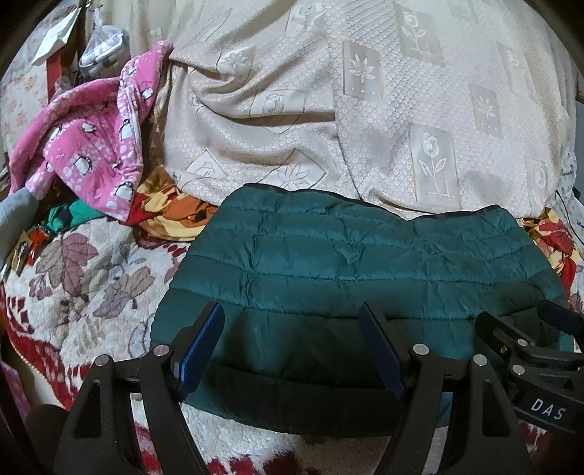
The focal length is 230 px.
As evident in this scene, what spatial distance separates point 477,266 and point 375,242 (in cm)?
11.7

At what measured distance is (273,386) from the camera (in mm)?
115

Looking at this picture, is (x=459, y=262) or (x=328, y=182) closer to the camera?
(x=459, y=262)

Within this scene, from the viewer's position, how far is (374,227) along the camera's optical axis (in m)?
0.207

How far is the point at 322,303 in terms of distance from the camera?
6.00 inches

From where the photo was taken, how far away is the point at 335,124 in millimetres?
393

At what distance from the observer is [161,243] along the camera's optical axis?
401 millimetres

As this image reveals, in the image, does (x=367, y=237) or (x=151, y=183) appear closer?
(x=367, y=237)

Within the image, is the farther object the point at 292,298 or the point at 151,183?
the point at 151,183

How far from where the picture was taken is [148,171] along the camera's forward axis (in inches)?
17.88

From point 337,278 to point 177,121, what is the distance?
556 millimetres

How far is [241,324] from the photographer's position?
14.3 cm

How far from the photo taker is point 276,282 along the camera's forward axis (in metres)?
0.168

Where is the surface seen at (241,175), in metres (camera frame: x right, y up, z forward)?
(-0.099, 0.136, 0.418)

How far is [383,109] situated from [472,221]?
0.257 metres

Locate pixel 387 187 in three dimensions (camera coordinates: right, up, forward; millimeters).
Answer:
(177, 107, 381)

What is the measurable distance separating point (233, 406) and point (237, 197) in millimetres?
219
